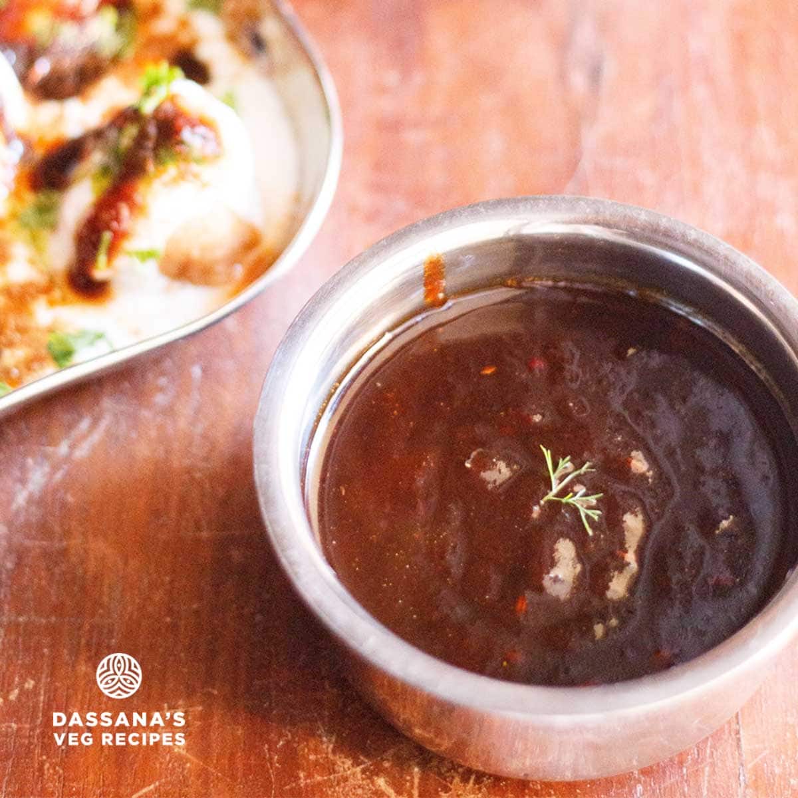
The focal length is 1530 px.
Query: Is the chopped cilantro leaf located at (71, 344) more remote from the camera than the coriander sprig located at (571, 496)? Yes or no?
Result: yes
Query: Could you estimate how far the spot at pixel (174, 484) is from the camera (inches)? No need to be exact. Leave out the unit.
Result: 11
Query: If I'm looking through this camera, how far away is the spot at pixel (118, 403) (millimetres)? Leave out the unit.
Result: 288
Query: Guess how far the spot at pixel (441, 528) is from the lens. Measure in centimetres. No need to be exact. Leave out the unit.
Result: 24
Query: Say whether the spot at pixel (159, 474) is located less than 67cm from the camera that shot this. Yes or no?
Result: yes
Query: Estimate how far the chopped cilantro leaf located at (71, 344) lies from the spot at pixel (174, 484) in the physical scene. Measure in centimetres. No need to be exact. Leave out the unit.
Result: 4
